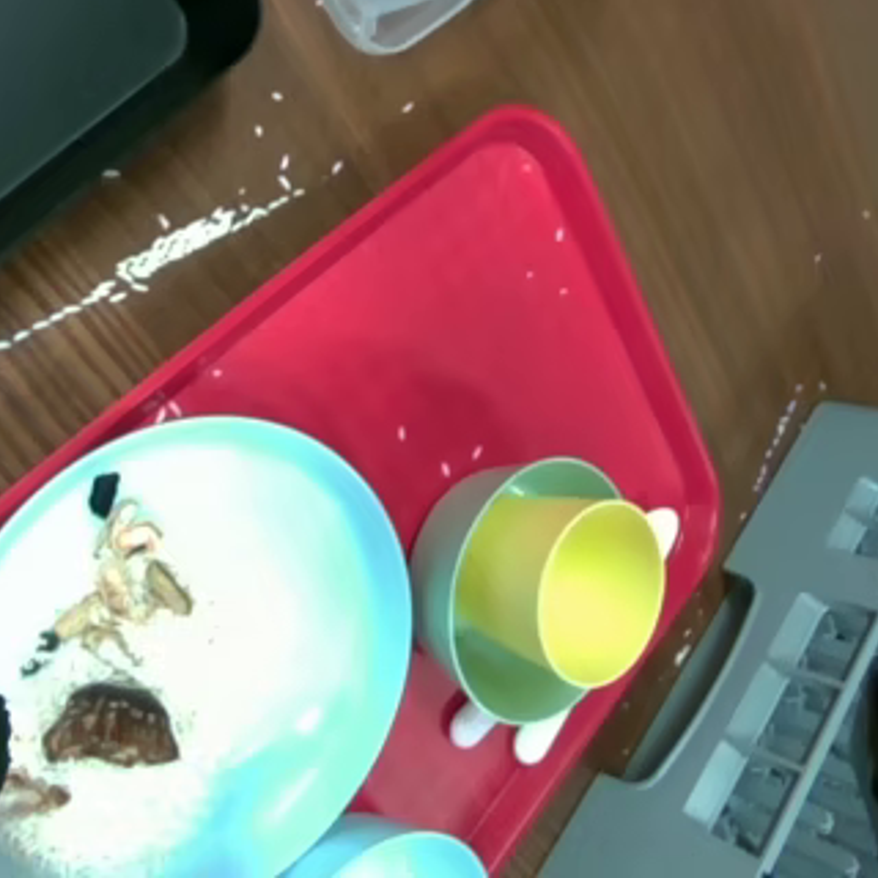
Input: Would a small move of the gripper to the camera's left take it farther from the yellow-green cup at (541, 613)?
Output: yes
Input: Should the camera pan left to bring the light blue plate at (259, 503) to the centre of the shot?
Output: yes
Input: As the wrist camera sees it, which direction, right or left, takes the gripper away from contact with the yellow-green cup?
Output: left
